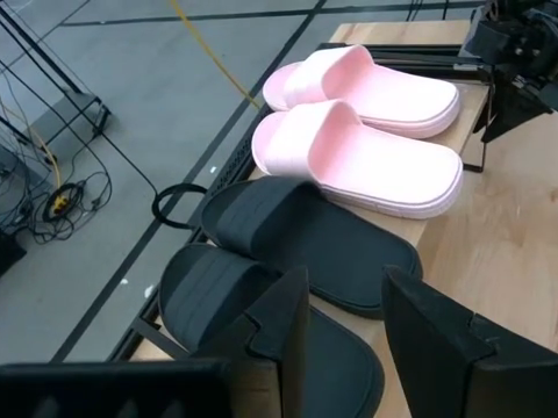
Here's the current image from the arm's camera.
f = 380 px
Quick one: depth of the black slides located at (283, 250) (cm)? Number only.
Answer: 35.4
So how far is the spot at pixel (101, 87) from the spot at pixel (405, 148) (cm)? Number only.
Answer: 326.1
I want to know how far the spot at pixel (208, 66) is from the camera. Answer in cm. Number only.
Answer: 271.0
Okay, the spot at pixel (306, 164) versus the spot at pixel (101, 87): which one's closer to the camera?
Answer: spot at pixel (306, 164)
What's the spatial distance between the spot at pixel (279, 294) and the black slides located at (283, 250) (cm)? Number only.
Answer: 27.1
